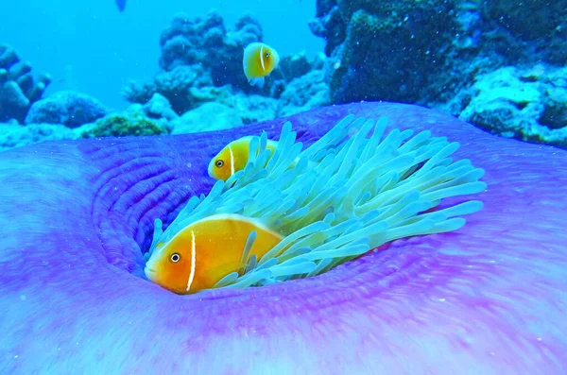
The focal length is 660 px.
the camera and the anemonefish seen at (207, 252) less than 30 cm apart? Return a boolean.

false

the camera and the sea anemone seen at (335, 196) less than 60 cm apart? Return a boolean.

true

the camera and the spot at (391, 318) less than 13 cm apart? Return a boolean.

false

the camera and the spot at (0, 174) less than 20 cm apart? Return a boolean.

false

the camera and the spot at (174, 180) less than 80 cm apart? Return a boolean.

true

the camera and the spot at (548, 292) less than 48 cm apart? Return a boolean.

true

